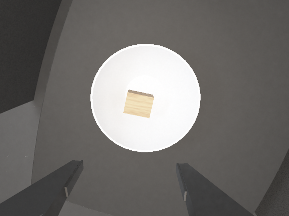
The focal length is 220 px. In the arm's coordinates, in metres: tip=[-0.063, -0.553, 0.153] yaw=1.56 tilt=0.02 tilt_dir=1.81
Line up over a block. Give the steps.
Block: at (138, 103)
Spot straight below the gripper: (135, 104)
Offset right in the image ≈ 0.005 m
Offset up in the image ≈ 0.001 m
Image right, in the arm's axes = (cos(yaw), sin(yaw)) = (cos(1.56), sin(1.56)) = (0.011, 1.000)
Image up, in the arm's axes = (-sin(yaw), cos(yaw)) = (-1.000, 0.011)
Move = offset right × image right + offset up × image up = 0.005 × (0.011, 1.000) + 0.001 × (-1.000, 0.011) = (-0.001, 0.005) m
Goal = tip + move = (-0.063, -0.553) + (-0.001, 0.005) = (-0.064, -0.548) m
Length of the move = √((-0.001)² + 0.005²) = 0.005 m
Already lined up (within 0.02 m)? 0.005 < 0.02, so yes
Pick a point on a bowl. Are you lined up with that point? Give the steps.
Bowl: at (150, 78)
Spot straight below the gripper: (135, 104)
Offset right in the image ≈ 0.023 m
Offset up in the image ≈ 0.039 m
Image right, in the arm's axes = (cos(yaw), sin(yaw)) = (cos(1.56), sin(1.56)) = (0.011, 1.000)
Image up, in the arm's axes = (-sin(yaw), cos(yaw)) = (-1.000, 0.011)
Move = offset right × image right + offset up × image up = 0.023 × (0.011, 1.000) + 0.039 × (-1.000, 0.011) = (-0.039, 0.023) m
Goal = tip + move = (-0.063, -0.553) + (-0.039, 0.023) = (-0.102, -0.530) m
Length of the move = √((-0.039)² + 0.023²) = 0.045 m
Lined up (within 0.02 m)? 0.045 ≥ 0.02, so no
